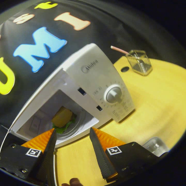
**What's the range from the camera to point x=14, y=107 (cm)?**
48.5 cm

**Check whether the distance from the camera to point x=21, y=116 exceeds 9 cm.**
yep

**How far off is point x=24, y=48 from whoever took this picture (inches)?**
14.6 in

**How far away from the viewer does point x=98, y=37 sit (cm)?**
50.5 cm

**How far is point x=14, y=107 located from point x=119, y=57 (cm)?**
102.8 cm

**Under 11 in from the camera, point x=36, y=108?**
yep

